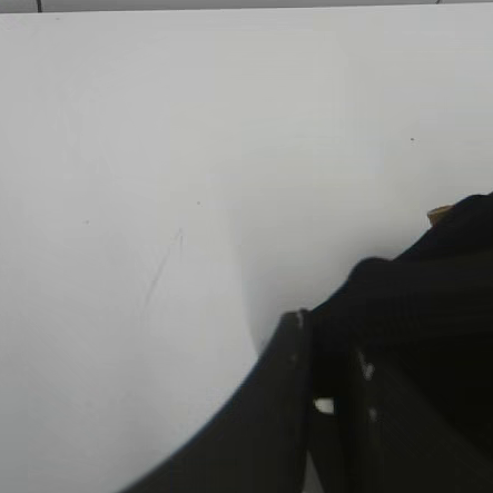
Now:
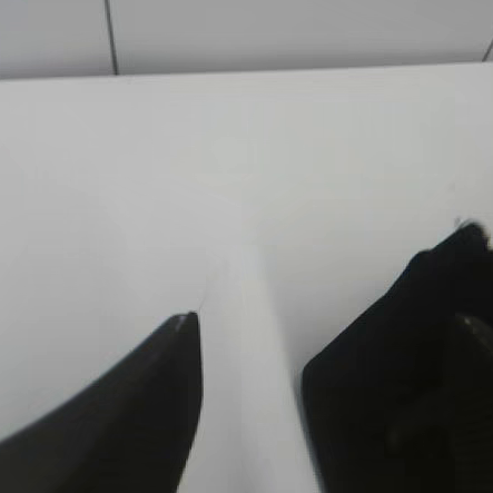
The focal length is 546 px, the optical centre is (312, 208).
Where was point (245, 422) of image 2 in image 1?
hidden
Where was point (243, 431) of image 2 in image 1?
hidden
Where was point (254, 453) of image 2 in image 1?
hidden
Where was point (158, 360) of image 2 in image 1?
on the gripper
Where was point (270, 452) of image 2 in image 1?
hidden
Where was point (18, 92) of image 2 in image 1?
out of view
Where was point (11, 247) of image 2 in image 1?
out of view
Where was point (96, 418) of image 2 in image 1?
on the gripper
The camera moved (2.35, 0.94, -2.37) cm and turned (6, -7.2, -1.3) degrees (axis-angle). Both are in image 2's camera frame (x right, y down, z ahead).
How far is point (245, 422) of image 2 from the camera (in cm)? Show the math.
Same point in image 1: hidden, so can't triangulate
Depth ≈ 28.5 cm
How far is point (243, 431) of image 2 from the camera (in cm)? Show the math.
Same point in image 1: hidden, so can't triangulate
Depth ≈ 28.2 cm
